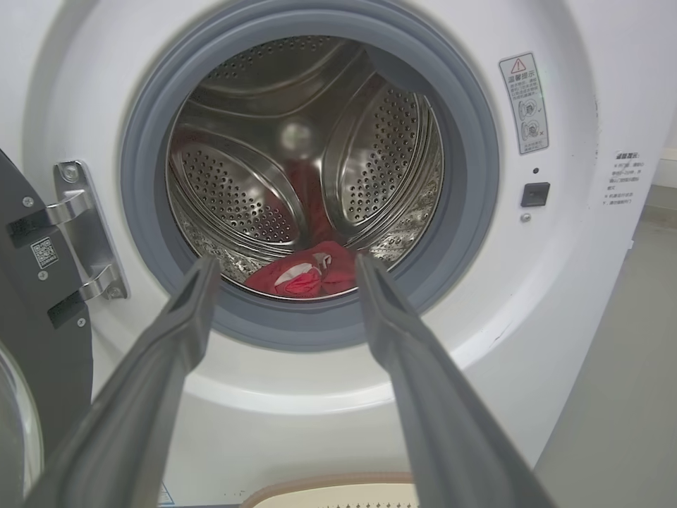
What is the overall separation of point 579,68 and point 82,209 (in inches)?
16.50

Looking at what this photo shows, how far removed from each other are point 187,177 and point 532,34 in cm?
60.1

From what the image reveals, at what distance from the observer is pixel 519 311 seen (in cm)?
38.3

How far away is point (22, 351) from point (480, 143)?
39.8 cm

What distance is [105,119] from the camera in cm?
25.9

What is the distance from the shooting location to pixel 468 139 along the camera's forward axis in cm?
30.4

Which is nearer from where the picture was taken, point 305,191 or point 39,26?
point 39,26

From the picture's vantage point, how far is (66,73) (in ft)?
0.777

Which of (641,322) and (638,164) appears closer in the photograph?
(638,164)

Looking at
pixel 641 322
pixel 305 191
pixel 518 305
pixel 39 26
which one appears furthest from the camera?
pixel 641 322

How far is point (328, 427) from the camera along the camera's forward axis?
435mm

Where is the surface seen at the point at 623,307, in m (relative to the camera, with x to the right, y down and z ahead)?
(0.715, 0.134, 0.945)

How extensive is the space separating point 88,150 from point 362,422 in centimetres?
41.7

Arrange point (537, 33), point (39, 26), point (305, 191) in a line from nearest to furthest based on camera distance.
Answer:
point (39, 26) < point (537, 33) < point (305, 191)

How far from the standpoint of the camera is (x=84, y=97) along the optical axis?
0.815 ft

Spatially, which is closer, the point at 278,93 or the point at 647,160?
the point at 647,160

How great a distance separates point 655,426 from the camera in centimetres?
66.2

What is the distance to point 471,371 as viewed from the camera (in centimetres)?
40.9

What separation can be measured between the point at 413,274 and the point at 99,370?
1.167ft

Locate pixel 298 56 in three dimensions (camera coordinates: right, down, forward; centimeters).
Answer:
(-6.7, -33.5, 57.3)

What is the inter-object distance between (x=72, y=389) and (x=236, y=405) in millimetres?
180

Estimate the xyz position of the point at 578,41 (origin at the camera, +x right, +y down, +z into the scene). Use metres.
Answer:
(0.175, -0.155, 0.263)

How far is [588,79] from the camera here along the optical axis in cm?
27.7
